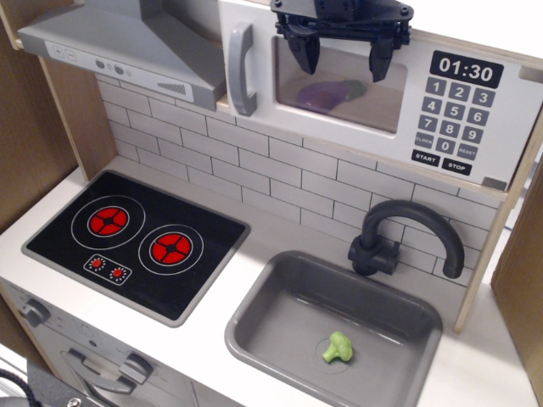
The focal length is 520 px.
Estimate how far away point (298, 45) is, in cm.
39.5
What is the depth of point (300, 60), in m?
0.41
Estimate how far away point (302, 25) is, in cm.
39.2
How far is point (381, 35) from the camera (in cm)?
37.0
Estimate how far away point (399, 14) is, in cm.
35.6
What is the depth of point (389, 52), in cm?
37.7
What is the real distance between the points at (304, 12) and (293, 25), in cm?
1.7
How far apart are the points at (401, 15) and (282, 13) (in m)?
0.09
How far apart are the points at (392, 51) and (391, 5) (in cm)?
3.3
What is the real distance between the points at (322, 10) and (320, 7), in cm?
0.3
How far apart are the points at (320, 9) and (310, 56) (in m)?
0.06
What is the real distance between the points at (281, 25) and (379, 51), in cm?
7.8
